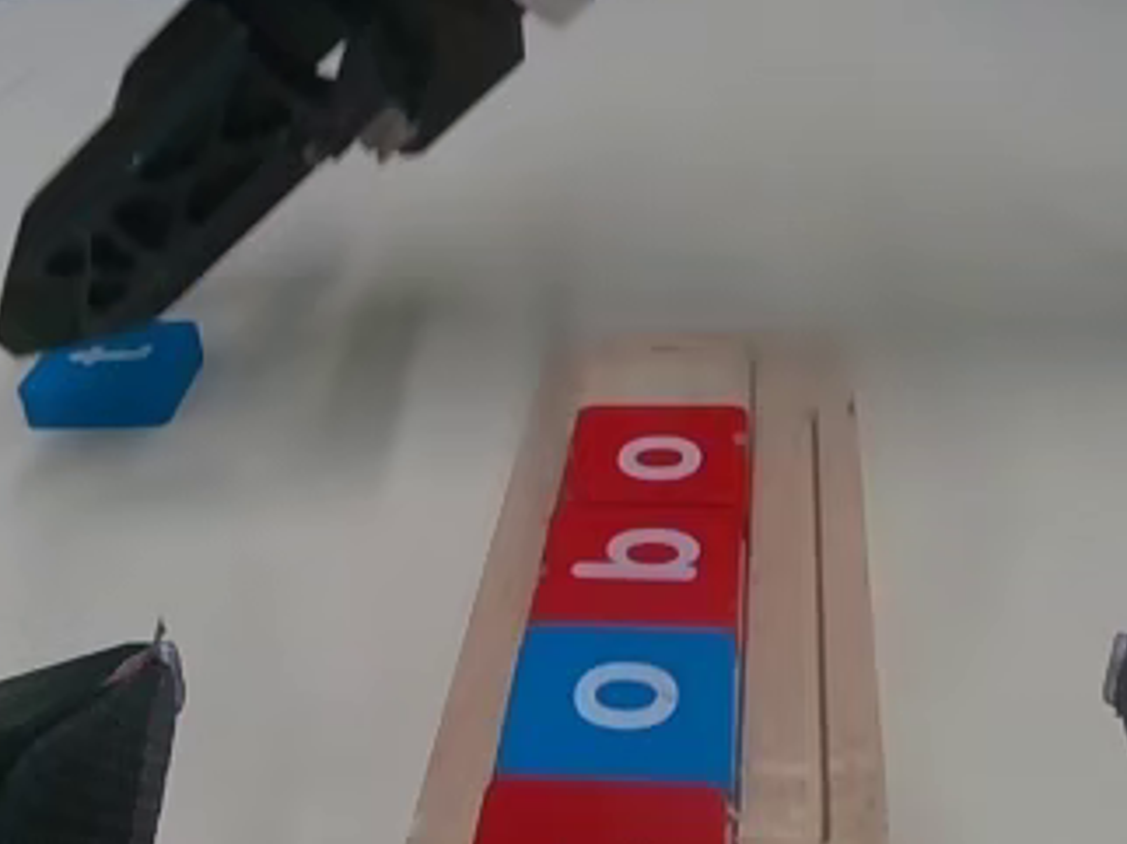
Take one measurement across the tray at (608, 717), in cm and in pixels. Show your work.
Actual span ≈ 6.4 cm
Edge pixels: (442, 717), (876, 717)
Span in pixels = 876 - 442 = 434 px
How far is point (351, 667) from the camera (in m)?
0.23
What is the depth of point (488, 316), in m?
0.33
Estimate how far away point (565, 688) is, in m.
0.21
